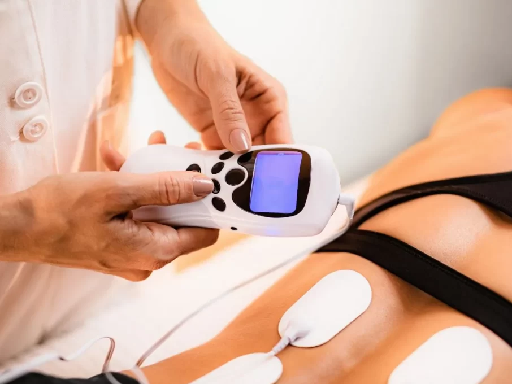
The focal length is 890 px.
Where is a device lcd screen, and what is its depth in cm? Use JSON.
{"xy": [275, 182], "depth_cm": 62.3}
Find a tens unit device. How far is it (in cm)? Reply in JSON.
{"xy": [248, 188], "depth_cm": 62.6}
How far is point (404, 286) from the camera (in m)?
0.646
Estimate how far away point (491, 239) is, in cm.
66.5
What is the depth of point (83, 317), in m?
0.788
